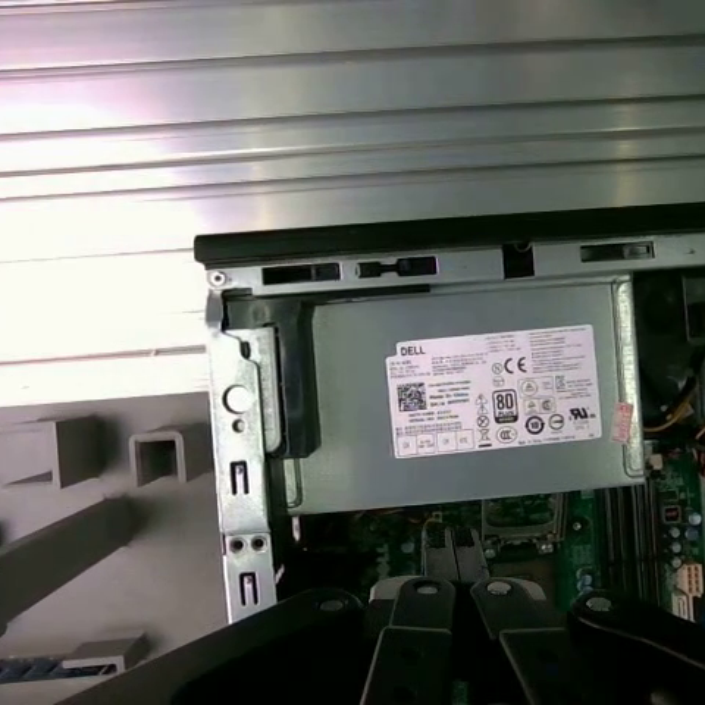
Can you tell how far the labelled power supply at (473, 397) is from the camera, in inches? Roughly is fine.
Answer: I'd estimate 8 inches.
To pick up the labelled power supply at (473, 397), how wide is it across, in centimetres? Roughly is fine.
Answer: 9 centimetres wide.
